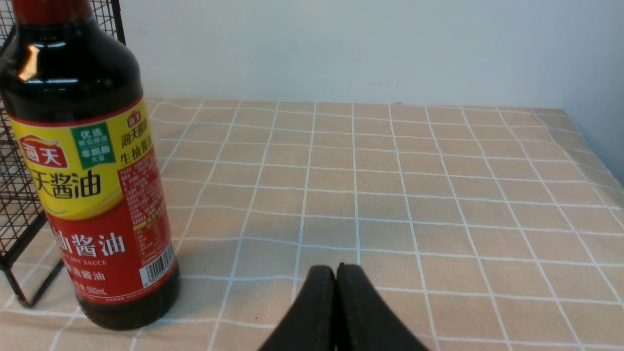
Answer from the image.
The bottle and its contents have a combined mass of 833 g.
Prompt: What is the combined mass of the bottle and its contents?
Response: The combined mass of the bottle and its contents is 833 g.

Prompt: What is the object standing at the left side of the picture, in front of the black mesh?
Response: A bottle of soy sauce

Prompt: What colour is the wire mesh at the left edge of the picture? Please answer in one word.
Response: Black

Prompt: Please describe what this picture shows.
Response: A dark bottle with a red and yellow label stands at the left of a light brown surface marked with a grid of pale lines, with part of a black wire mesh behind it and a dark, pointed gripper at the bottom edge.

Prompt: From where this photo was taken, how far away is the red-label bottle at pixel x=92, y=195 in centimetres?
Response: 23.9 centimeters

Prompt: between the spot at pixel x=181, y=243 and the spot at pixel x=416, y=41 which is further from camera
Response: the spot at pixel x=416, y=41

